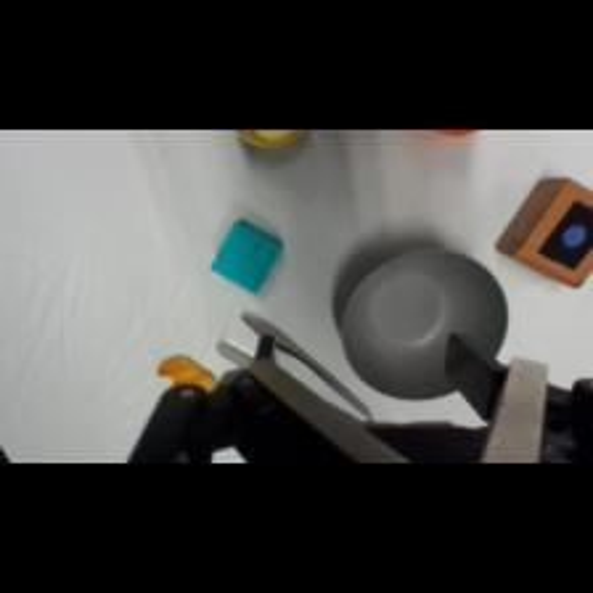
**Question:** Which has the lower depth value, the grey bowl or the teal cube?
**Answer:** the teal cube

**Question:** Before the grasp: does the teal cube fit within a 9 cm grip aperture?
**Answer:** yes

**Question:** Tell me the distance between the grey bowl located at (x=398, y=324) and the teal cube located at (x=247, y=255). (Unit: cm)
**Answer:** approx. 20.6 cm

